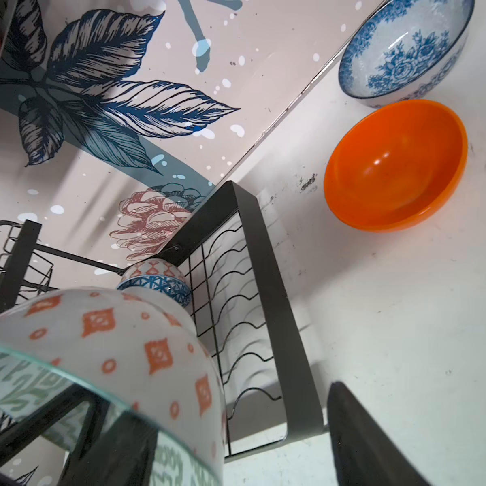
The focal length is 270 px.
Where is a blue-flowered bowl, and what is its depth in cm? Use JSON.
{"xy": [401, 54], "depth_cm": 30.8}
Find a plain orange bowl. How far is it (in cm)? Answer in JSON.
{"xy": [396, 166], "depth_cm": 26.4}
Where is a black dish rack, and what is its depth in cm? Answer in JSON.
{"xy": [226, 223], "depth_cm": 43.0}
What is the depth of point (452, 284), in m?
0.221
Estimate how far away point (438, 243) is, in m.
0.238
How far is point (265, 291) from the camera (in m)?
0.273
